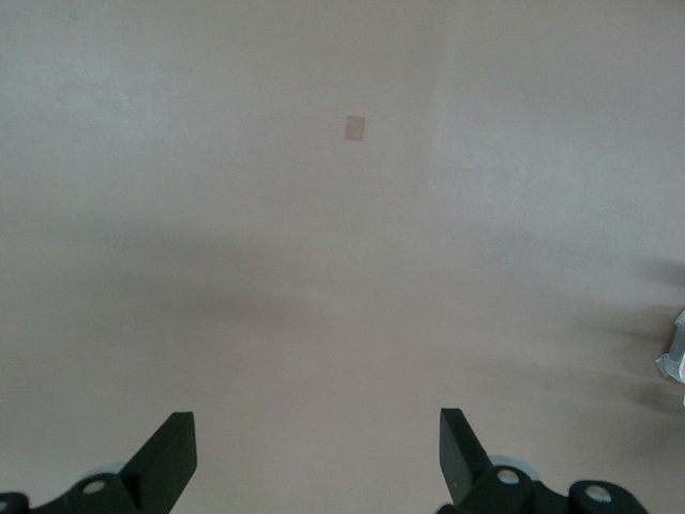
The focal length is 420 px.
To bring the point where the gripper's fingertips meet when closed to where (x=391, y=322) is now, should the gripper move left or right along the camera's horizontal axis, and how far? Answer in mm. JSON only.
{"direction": "right", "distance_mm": 71}

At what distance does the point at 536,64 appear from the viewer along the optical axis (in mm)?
508

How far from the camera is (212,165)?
0.534m

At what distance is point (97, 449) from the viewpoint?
59.6cm

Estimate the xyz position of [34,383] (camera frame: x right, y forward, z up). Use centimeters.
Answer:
(-44.0, 58.2, -17.3)

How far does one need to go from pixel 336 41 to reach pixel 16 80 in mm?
409

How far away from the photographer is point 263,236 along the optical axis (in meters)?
0.546

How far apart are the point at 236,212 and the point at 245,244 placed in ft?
0.143

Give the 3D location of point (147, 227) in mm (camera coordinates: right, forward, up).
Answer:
(-263, 547, 45)

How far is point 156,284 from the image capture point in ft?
1.830

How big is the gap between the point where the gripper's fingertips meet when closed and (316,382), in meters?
0.425

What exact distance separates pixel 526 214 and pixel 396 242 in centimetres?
17.1

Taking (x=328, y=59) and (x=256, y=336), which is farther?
(x=256, y=336)

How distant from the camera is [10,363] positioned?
578mm

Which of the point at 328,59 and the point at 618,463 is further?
the point at 618,463

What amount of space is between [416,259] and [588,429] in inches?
13.58

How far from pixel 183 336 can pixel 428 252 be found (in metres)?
0.352

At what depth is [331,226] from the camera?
54.2 cm

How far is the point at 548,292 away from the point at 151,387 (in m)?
0.561

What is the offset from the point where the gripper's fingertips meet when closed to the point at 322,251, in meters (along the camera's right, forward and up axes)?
(-0.020, 0.383, 0.076)

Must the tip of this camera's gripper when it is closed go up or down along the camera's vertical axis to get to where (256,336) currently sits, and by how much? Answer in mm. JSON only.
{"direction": "down", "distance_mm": 40}

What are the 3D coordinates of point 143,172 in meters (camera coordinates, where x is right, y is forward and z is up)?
(-0.263, 0.537, 0.115)

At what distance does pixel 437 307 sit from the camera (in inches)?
21.88

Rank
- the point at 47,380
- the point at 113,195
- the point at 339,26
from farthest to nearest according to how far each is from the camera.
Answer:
the point at 47,380 > the point at 113,195 > the point at 339,26

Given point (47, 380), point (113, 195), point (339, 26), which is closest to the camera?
point (339, 26)

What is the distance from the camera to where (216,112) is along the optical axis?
52.4 cm

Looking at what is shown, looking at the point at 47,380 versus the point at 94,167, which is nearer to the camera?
the point at 94,167
